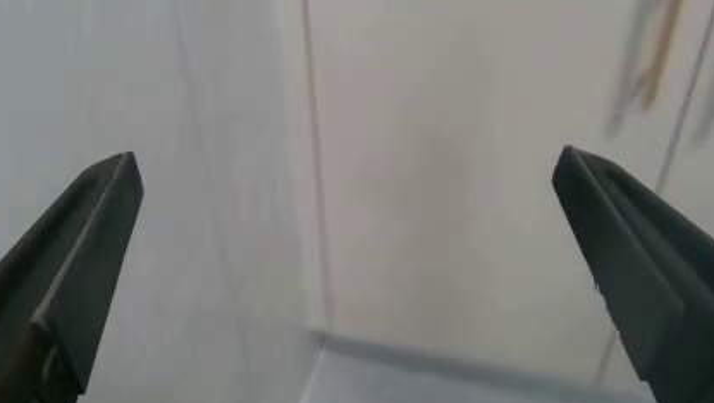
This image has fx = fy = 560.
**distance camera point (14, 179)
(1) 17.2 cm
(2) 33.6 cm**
2

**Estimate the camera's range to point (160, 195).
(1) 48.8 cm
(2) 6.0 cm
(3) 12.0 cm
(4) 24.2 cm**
1

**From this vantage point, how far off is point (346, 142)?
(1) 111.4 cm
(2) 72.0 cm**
2

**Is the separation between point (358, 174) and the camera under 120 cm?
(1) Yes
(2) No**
1

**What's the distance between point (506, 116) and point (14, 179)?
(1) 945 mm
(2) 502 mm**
2

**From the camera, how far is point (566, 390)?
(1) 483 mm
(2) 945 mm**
2

